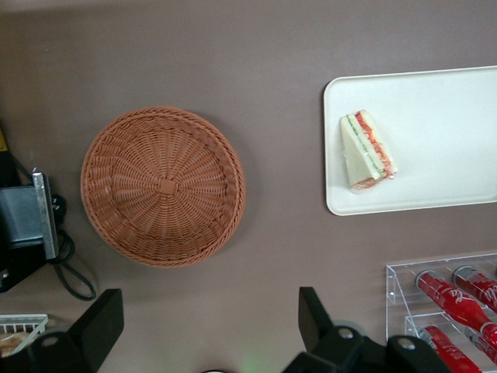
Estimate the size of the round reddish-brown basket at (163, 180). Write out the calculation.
Physical span ≈ 28.9 cm
Edges: (81, 186), (245, 186)
Span in pixels = 245 - 81 = 164 px
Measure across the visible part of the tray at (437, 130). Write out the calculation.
Physical span ≈ 26.9 cm
Edges: (407, 73), (417, 209)
Span in pixels = sqrt((417 - 407)^2 + (209 - 73)^2) = 136 px
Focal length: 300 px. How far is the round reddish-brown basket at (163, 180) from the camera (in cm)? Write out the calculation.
Distance from the camera = focal length * physical span / span in pixels = 300 * 28.9 / 164 = 52.9 cm
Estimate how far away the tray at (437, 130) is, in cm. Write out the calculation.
Distance from the camera = focal length * physical span / span in pixels = 300 * 26.9 / 136 = 59.3 cm
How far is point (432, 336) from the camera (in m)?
0.56
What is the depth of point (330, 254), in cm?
63.7
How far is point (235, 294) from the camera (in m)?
0.65
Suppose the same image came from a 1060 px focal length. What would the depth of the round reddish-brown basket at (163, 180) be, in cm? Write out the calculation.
Distance from the camera = focal length * physical span / span in pixels = 1060 * 28.9 / 164 = 186.8 cm
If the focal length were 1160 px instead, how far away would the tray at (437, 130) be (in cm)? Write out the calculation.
Distance from the camera = focal length * physical span / span in pixels = 1160 * 26.9 / 136 = 229.4 cm
